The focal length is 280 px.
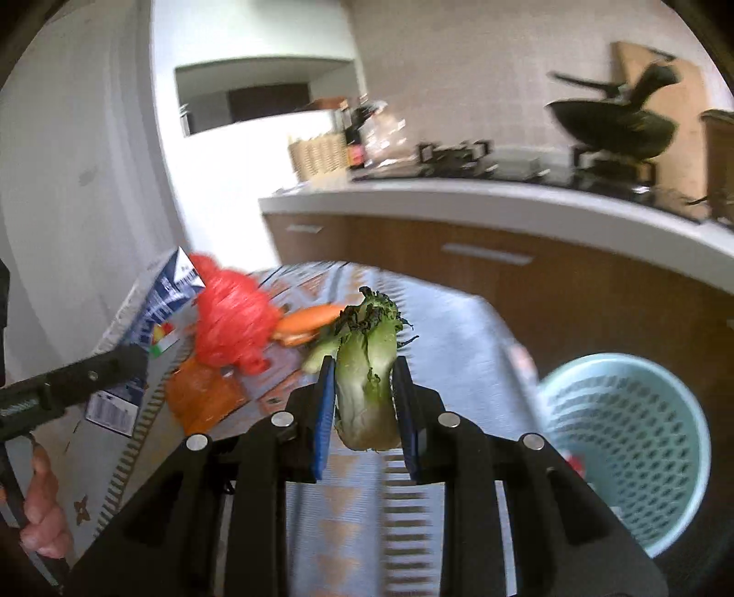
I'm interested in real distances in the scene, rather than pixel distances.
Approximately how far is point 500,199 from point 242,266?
752mm

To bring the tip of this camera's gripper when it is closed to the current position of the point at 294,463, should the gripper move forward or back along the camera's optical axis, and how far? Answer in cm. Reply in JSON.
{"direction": "back", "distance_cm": 6.5}

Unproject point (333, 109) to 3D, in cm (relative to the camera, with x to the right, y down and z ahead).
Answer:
(-12.6, -72.3, 89.8)

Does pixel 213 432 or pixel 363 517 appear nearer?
pixel 363 517

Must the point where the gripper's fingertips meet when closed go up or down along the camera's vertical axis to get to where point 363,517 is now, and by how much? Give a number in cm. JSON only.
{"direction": "down", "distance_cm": 10.8}

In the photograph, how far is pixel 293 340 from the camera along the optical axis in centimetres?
30.2

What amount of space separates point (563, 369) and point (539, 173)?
12.51 inches

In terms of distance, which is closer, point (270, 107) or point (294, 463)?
point (294, 463)

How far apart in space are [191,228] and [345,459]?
752 millimetres

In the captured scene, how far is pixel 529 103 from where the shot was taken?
1.995 ft

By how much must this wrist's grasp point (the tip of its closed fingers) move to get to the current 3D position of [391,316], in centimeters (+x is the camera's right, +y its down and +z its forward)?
(1.1, -2.8, 0.5)

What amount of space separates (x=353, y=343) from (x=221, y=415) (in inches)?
7.88

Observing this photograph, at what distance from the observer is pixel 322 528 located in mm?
140

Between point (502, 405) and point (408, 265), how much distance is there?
0.371m

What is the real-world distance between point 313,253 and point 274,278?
30.1cm

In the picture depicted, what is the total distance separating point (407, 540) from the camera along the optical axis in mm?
128

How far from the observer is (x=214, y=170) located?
670mm

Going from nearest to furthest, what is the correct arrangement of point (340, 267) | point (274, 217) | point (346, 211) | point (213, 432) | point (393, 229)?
1. point (213, 432)
2. point (340, 267)
3. point (393, 229)
4. point (346, 211)
5. point (274, 217)

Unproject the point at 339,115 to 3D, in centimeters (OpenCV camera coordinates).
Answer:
(-10.0, -67.9, 88.6)

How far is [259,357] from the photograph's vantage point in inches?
10.93

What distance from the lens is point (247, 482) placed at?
0.052 metres

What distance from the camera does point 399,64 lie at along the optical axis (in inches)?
31.60

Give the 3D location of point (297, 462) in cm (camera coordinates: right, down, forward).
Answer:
(-1.8, 4.3, 6.5)

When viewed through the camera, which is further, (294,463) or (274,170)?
(274,170)

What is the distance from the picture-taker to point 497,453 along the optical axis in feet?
0.212

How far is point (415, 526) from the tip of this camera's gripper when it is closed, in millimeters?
113

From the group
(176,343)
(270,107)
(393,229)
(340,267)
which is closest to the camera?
(176,343)
